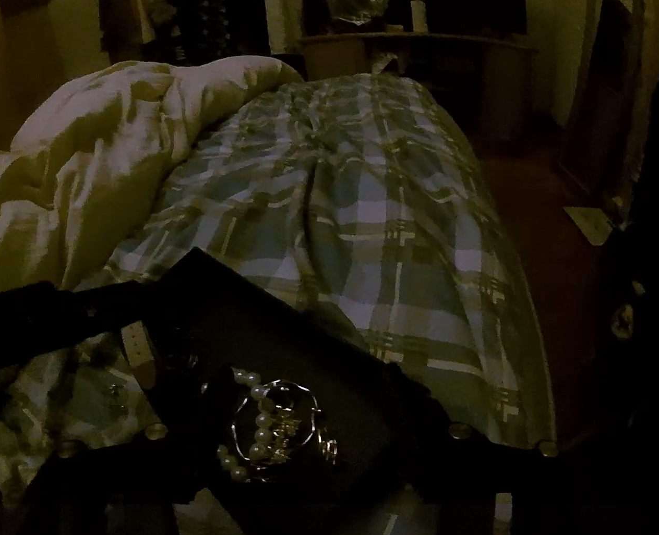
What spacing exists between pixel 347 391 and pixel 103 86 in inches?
22.92

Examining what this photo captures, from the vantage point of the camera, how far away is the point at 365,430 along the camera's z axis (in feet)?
0.479

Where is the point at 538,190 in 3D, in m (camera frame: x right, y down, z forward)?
(0.924, -0.351, 1.167)

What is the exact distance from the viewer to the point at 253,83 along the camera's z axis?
589 millimetres

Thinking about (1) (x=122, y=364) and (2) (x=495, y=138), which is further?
(2) (x=495, y=138)

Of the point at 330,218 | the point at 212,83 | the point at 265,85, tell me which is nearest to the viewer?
the point at 330,218

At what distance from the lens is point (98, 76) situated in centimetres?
40.0

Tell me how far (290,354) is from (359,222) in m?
0.114

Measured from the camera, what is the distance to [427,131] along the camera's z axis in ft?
1.265

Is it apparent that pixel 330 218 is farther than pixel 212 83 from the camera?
No

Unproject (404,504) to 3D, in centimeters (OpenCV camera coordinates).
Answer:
(3.6, 10.4, 11.1)

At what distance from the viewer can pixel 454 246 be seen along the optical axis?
243mm

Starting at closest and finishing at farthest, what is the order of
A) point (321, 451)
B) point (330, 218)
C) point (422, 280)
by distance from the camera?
1. point (321, 451)
2. point (422, 280)
3. point (330, 218)

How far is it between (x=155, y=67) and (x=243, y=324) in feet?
2.315

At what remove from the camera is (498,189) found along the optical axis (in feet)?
3.912

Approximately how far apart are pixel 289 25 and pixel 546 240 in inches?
57.71

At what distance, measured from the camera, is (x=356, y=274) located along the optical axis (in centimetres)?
21.7

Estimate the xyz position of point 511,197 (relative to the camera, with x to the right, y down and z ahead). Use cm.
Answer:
(75.0, -29.6, 114.6)

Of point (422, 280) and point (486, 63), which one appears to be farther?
point (486, 63)

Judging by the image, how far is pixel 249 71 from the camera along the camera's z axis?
1.931 feet

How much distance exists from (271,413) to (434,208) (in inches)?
8.16

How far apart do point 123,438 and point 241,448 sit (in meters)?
0.102

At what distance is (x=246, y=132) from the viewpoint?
18.45 inches
